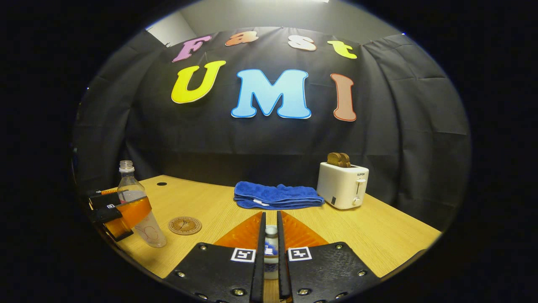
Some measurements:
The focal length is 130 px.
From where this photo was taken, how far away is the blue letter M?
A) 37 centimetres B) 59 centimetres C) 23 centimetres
B
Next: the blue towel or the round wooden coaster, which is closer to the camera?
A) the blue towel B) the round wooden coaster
B
